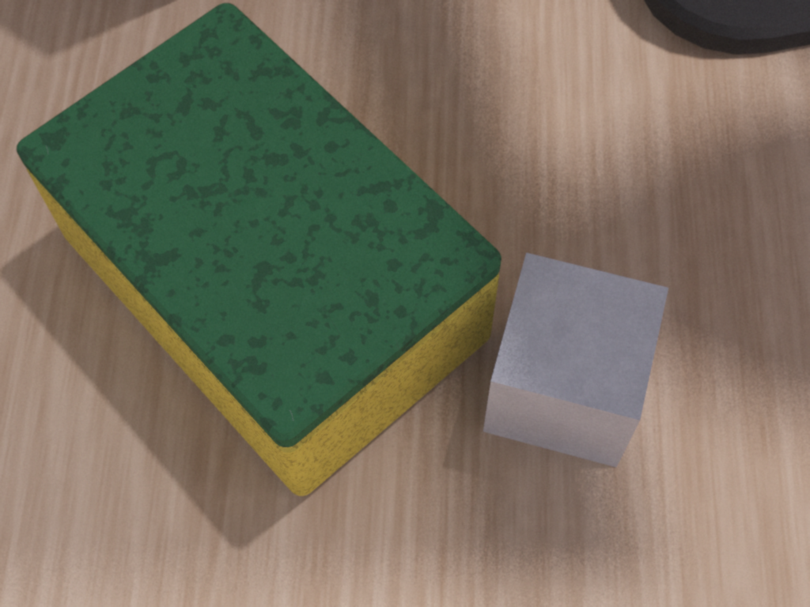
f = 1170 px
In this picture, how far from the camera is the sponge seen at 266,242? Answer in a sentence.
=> The estimated depth of the sponge seen at 266,242 from the camera is 23.2 cm.
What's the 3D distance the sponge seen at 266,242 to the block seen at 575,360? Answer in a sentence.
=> The 3D distance between the sponge seen at 266,242 and the block seen at 575,360 comes to 6.5 cm.
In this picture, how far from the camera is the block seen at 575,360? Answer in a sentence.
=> Relative to the camera, the block seen at 575,360 sits at a depth of 23.1 cm.
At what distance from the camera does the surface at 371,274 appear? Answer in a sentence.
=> The image puts the surface at 371,274 at a depth of 22.9 cm.
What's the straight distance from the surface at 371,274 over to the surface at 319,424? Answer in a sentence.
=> The straight-line distance between the surface at 371,274 and the surface at 319,424 is 3.1 cm.
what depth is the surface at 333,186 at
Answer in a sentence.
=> Measured from the camera, the surface at 333,186 is 23.7 cm away.
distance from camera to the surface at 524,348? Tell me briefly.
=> The camera depth at the surface at 524,348 is 23.2 cm.
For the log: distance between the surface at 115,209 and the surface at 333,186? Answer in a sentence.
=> Taking depth into account, the surface at 115,209 and the surface at 333,186 are 4.4 cm apart.
